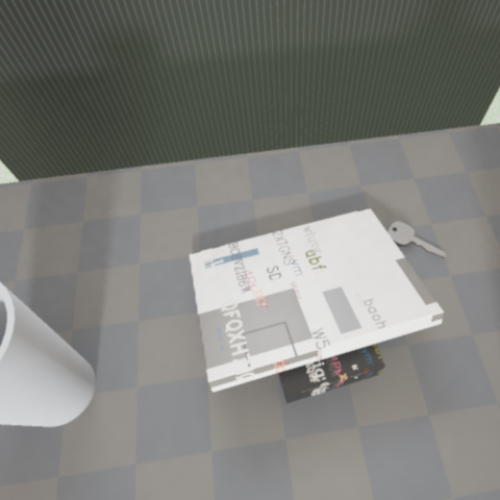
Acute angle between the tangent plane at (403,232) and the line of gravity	90 degrees
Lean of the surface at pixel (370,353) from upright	90 degrees
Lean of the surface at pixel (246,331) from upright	71 degrees
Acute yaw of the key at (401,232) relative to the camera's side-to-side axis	36 degrees
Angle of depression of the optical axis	61 degrees
